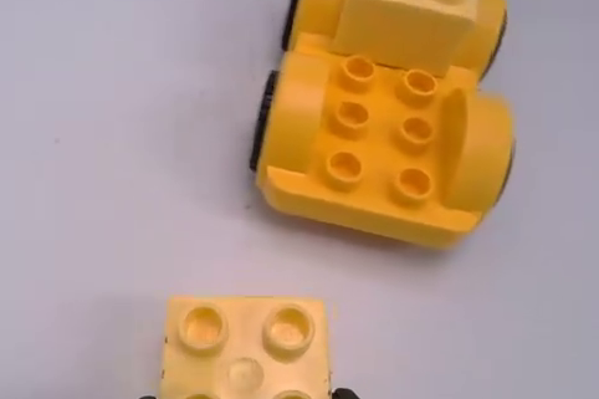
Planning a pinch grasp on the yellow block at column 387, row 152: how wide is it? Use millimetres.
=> 55 mm
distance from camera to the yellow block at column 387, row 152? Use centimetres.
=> 11.8 cm
